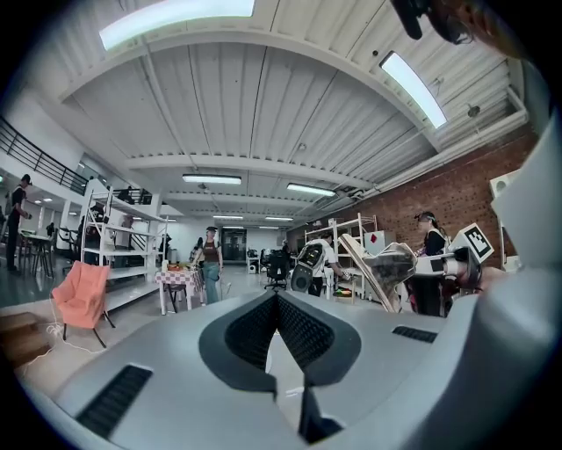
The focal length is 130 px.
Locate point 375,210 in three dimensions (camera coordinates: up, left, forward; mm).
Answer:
(397, -2567, 3007)

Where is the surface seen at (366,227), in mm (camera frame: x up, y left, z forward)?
(-44, -2438, 3230)

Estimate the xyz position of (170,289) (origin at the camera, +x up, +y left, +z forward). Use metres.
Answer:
(-1.108, 1.843, 1.791)

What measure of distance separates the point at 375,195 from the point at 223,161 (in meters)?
3.688

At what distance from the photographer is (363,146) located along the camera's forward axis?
1.893m

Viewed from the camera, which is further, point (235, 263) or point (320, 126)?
point (235, 263)

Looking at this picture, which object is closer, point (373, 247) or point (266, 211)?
point (373, 247)

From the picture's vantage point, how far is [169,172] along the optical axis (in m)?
2.470

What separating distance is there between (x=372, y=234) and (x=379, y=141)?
1810 millimetres

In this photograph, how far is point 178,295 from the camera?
2.323m

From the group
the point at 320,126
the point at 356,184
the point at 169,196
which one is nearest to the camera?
the point at 320,126

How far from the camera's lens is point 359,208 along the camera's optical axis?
3.530 metres

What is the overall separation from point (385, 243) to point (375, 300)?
3.983 feet

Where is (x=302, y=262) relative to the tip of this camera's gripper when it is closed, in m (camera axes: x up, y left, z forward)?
(-0.501, -0.367, 1.824)

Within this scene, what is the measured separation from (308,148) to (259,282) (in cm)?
413.5

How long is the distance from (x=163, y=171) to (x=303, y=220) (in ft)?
16.665

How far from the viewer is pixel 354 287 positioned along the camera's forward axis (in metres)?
1.870

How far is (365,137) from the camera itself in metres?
1.698

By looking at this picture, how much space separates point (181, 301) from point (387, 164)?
5.393 meters

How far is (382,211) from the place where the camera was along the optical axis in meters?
2.806

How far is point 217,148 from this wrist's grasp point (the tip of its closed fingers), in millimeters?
2574

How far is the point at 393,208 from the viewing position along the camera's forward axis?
2.500 meters

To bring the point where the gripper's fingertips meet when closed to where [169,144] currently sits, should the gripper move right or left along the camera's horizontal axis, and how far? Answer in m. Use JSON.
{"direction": "left", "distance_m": 1.875}

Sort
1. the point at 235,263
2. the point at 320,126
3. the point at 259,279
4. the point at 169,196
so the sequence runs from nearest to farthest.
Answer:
1. the point at 320,126
2. the point at 169,196
3. the point at 259,279
4. the point at 235,263

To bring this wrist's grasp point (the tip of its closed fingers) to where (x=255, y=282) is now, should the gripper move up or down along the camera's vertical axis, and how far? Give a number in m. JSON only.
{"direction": "down", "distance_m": 1.902}

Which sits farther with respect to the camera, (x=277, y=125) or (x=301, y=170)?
(x=301, y=170)

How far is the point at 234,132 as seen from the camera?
169.7cm
